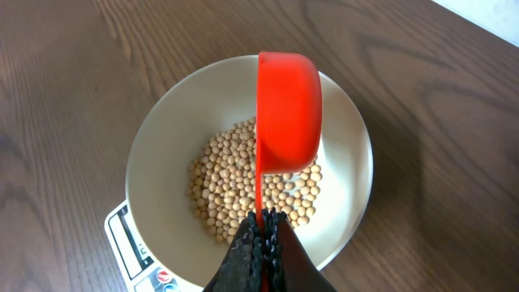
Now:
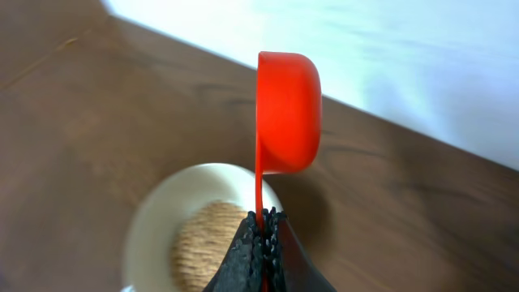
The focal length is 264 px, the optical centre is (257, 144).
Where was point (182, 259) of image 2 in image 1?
[208, 179]
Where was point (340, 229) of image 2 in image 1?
[430, 200]
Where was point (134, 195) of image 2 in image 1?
[163, 86]
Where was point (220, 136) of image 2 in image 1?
[285, 36]
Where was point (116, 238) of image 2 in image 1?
[133, 133]
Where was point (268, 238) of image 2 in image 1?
on the gripper
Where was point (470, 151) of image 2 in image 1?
out of view
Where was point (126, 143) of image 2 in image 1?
[164, 23]
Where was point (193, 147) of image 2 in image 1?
[246, 43]
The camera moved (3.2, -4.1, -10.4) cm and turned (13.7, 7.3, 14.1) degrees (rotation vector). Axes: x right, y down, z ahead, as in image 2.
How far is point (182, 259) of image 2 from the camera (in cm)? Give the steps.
In image 1: (208, 179)
Lens distortion: small
With the camera's turn undone = (208, 179) rotated by (-13.7, -7.3, -14.1) degrees = (187, 265)
Parallax in y = 265 - 259 = 6 px, too small to triangulate
Estimated depth ≈ 31.5 cm
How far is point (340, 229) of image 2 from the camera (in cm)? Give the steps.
In image 1: (430, 200)
Lens distortion: small
With the camera's turn undone = (430, 200) rotated by (-13.7, -7.3, -14.1) degrees = (410, 222)
Parallax in x = 410 - 340 = 70 px
Pixels from centre = 410 - 257 = 153 px
Depth = (focal length × move right - pixels from centre × move ahead) / parallax = (264 × 3.2 - 153 × (-10.4)) / 70 = (844.8 - (-1591.2)) / 70 = 2436 / 70 = 34.8 cm
